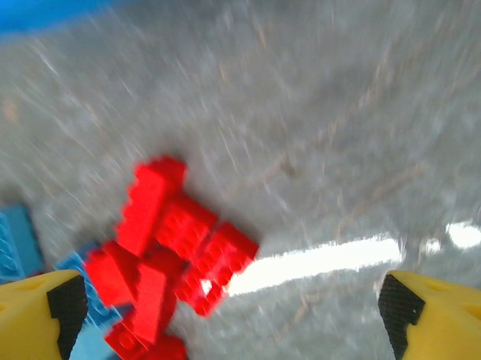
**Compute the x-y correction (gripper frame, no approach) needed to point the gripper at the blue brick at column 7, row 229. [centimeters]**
To center the blue brick at column 7, row 229 on the tool axis, the gripper moves 19.4 centimeters to the left and 9.1 centimeters down.

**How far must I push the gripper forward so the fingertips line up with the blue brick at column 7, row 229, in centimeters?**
Looks like 14.6 centimeters.

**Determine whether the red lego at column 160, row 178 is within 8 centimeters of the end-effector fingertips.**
no

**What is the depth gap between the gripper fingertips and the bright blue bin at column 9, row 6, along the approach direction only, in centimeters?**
Around 12.0 centimeters to go.

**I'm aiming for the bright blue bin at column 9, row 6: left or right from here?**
Easy: left.

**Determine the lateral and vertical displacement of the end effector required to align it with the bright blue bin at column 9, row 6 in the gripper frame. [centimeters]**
Move the gripper 12.1 centimeters to the left and 7.9 centimeters up.

